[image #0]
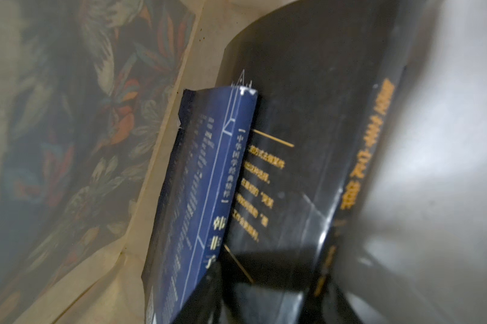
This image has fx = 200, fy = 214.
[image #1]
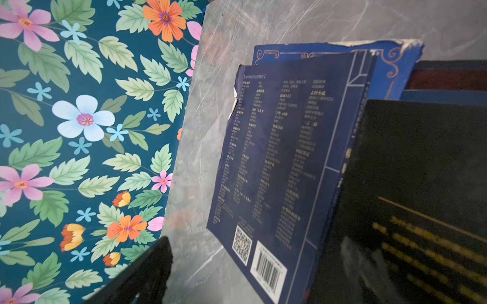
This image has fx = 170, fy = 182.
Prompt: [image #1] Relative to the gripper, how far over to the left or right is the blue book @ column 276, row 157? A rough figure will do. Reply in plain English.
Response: It comes to 0.02 metres right.

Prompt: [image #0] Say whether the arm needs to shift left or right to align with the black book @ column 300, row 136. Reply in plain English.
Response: My answer: right.

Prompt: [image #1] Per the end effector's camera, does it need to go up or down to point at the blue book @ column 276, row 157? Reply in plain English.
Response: That's a move up.

